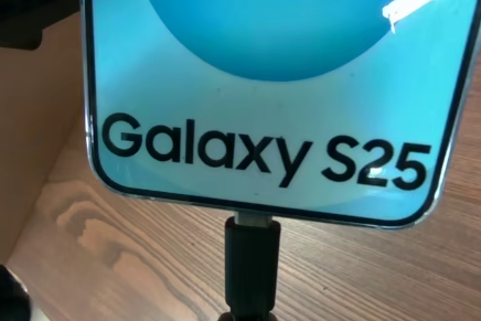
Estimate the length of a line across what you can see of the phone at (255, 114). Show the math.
Actual span: about 7.6 cm
Opposite edges: (86, 114), (460, 114)
Span in the image = 460 - 86 = 374 px
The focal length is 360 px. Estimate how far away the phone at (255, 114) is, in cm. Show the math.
Depth = focal length * actual span / span in the image = 360 * 7.6 / 374 = 7.3 cm
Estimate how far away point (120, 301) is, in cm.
53.9
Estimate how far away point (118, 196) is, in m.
0.621
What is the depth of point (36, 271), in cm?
68.0
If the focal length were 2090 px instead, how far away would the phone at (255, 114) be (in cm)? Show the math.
Depth = focal length * actual span / span in the image = 2090 * 7.6 / 374 = 42.5 cm
